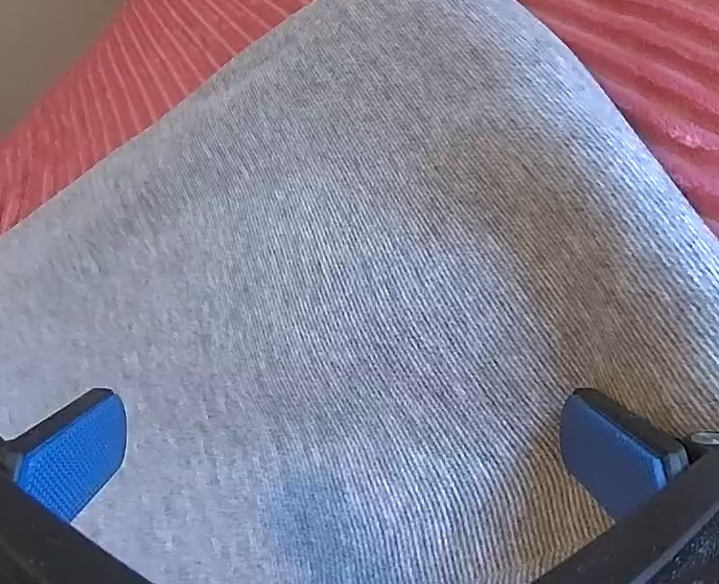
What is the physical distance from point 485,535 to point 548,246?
66mm

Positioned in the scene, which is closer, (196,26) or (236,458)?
(236,458)

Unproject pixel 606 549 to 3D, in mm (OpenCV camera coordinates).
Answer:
(26, 27, 69)

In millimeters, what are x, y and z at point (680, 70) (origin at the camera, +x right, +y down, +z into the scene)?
(97, -65, 194)

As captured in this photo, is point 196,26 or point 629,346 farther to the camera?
point 196,26

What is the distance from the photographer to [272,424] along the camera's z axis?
189mm

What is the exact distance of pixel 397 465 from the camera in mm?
164

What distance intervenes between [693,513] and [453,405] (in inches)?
3.54

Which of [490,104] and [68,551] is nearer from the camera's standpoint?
[68,551]

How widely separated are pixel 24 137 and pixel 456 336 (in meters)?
0.520

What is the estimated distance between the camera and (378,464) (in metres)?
0.167

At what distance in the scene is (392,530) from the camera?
15.7 cm

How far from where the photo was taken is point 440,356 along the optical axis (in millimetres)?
169

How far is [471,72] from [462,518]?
0.122 meters

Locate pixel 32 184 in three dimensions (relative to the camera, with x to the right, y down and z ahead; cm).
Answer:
(-23.2, -7.4, 46.6)

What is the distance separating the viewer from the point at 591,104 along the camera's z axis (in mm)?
168

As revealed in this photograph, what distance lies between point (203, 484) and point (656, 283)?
13.0 cm

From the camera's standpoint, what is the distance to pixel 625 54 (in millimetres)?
210

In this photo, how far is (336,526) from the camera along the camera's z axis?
0.164 meters

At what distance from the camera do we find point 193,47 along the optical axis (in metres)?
0.432

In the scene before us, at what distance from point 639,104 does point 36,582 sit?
19.5cm

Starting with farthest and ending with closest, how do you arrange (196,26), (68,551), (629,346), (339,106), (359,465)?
(196,26) > (339,106) > (359,465) > (629,346) > (68,551)

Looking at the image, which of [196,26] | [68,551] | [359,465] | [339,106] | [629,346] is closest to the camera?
[68,551]
